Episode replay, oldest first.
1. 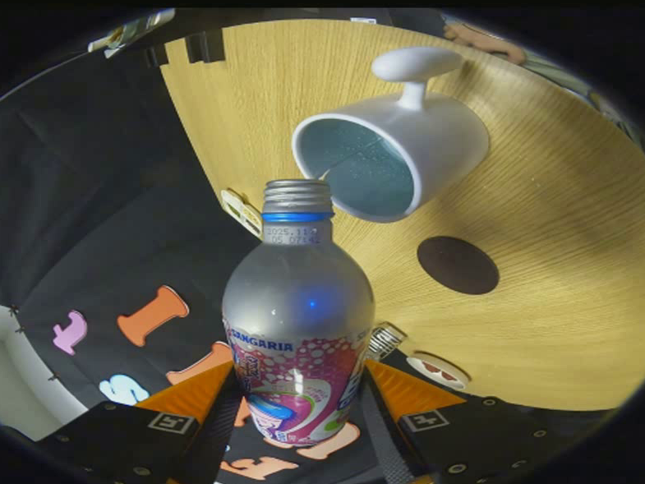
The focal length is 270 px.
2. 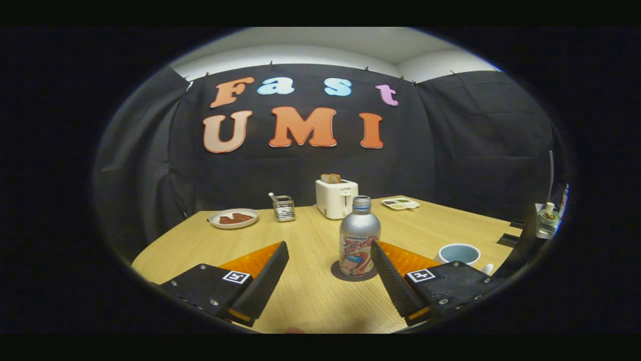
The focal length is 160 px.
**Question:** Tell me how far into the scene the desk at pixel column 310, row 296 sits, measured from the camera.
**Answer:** around 20.6 cm

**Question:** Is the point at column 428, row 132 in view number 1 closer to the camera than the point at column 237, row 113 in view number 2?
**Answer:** yes

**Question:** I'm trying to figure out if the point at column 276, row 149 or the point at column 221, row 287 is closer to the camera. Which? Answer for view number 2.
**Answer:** the point at column 221, row 287

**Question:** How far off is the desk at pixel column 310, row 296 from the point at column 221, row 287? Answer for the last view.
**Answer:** around 20.0 cm

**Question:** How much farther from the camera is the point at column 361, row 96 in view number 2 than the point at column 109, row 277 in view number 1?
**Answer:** 23.5 cm

